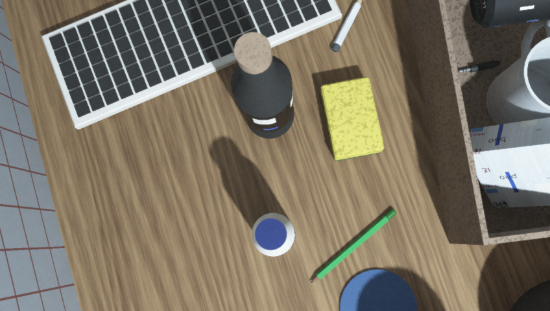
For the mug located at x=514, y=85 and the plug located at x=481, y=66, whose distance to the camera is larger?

the plug

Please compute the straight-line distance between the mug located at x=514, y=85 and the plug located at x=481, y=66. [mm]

90 millimeters

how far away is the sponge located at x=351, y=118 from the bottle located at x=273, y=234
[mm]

191 millimeters

